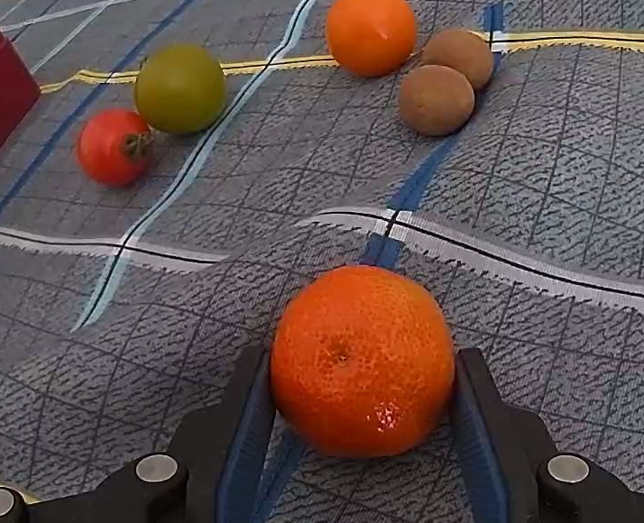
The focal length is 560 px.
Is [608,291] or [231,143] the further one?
[231,143]

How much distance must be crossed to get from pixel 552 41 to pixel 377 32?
68 millimetres

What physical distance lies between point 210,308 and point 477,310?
2.65 inches

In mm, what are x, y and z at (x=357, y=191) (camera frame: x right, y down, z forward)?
(11, -22, 175)

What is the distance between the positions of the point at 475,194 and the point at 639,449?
0.078 meters

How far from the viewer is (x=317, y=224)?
0.144 metres

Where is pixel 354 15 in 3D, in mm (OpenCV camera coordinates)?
(11, -91, 192)

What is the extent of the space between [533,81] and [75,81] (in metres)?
0.257

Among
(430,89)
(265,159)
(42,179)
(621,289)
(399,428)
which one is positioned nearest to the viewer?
(399,428)

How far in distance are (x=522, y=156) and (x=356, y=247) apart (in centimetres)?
5.4

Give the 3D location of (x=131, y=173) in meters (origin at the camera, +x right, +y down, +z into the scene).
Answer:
(-0.074, -0.033, 0.204)

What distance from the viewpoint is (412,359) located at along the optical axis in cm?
10.5

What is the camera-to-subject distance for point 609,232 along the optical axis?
138 mm

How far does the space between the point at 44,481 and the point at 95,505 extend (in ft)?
0.258

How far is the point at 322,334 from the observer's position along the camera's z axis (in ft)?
0.355

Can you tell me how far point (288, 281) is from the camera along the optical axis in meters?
0.139

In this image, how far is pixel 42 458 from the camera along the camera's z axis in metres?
0.132

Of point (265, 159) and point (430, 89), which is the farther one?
point (265, 159)

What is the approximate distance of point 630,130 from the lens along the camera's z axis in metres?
0.151

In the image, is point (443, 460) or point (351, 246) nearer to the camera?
point (443, 460)

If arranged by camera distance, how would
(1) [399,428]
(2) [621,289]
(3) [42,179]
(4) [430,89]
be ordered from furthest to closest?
(3) [42,179] → (4) [430,89] → (2) [621,289] → (1) [399,428]

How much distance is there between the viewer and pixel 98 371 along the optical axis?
0.134 metres

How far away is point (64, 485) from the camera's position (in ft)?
0.437
